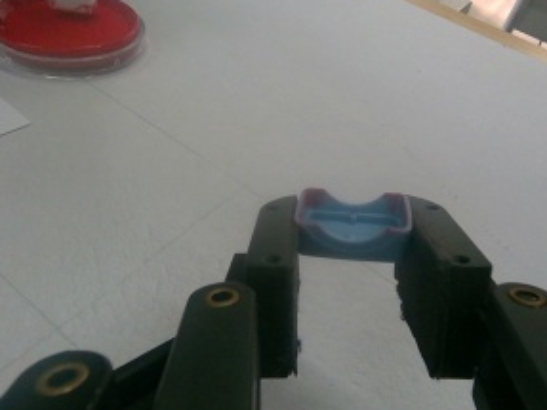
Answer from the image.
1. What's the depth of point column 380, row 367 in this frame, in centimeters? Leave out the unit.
14.3
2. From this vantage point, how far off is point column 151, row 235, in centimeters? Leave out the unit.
16.9
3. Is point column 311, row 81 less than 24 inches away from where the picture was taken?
Yes
